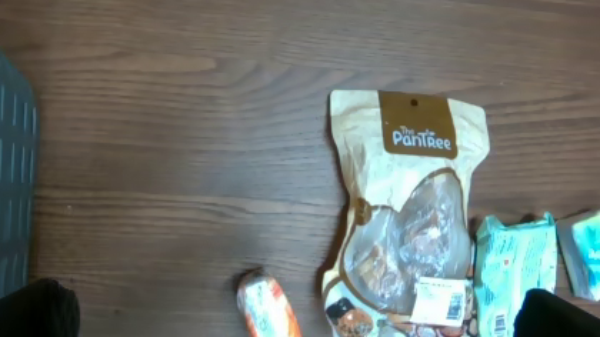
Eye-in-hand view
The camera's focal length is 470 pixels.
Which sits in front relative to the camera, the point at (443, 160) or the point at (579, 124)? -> The point at (443, 160).
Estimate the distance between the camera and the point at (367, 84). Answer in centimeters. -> 43 cm.
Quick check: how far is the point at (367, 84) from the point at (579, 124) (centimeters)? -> 22 cm.
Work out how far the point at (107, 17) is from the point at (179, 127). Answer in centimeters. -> 12 cm.
